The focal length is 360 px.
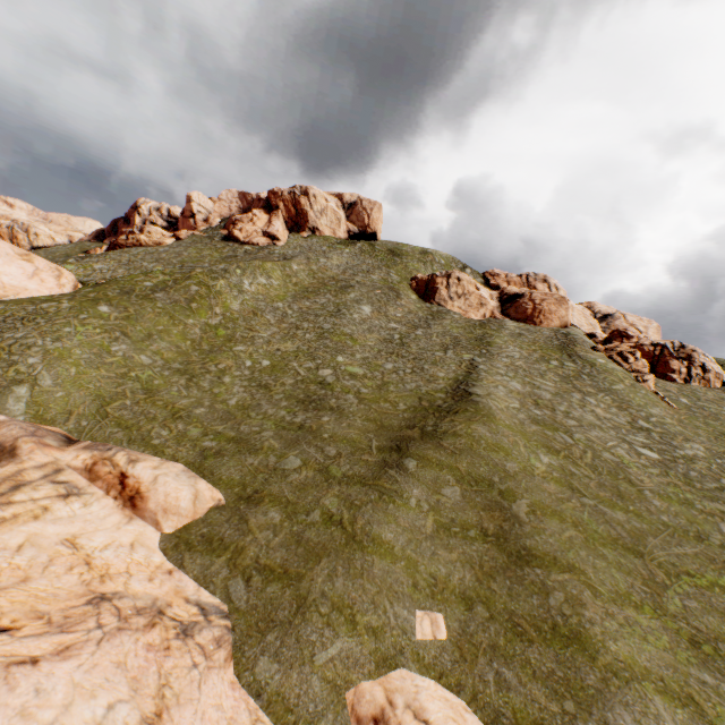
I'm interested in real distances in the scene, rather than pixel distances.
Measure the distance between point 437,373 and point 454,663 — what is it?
23.9 metres

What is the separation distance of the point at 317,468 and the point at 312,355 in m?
17.2

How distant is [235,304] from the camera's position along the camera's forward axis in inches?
1602

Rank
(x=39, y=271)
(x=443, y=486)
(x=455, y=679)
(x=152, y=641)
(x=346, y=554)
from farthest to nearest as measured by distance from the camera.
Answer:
(x=39, y=271) → (x=443, y=486) → (x=346, y=554) → (x=455, y=679) → (x=152, y=641)

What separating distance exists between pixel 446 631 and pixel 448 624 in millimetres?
253

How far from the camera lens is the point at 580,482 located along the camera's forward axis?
20594 millimetres

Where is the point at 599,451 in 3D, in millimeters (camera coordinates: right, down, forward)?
(15805, 5922, 24141)

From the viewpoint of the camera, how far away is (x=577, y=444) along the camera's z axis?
2431 centimetres

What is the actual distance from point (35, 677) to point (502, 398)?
27.4 metres

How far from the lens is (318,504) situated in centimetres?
1694

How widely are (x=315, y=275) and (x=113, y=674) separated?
54.8m

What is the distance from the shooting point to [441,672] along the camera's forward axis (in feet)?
36.1

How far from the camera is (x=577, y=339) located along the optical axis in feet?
147

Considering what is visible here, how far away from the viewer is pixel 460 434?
22672 millimetres

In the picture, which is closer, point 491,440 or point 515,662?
point 515,662

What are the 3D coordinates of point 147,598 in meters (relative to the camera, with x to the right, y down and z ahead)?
(-6.64, 7.31, 11.22)

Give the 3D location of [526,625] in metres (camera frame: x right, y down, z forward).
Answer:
(5.61, 9.03, 12.43)

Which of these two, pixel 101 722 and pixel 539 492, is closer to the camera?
pixel 101 722

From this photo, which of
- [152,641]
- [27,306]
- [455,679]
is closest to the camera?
[152,641]

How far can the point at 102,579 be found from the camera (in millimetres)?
11211

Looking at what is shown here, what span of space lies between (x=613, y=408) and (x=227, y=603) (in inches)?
1266

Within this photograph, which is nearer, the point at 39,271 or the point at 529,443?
the point at 529,443

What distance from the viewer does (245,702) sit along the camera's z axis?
9539 millimetres
